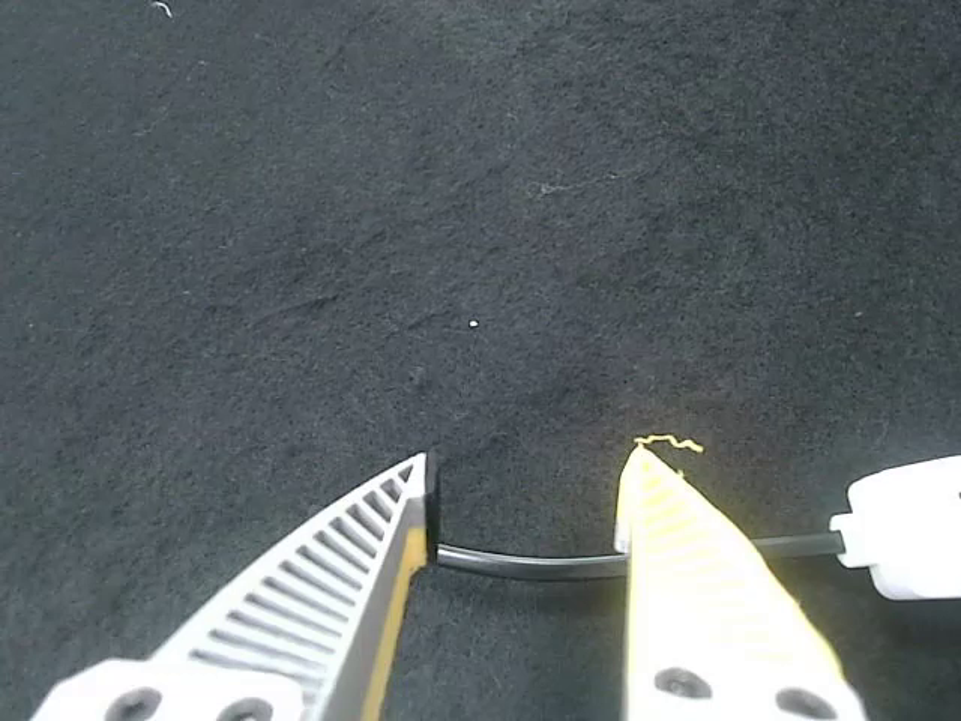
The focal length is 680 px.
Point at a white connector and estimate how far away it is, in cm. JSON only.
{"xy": [909, 526], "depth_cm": 14.8}
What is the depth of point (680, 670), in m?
0.08
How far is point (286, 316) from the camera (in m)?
0.20
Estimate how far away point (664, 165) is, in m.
0.21
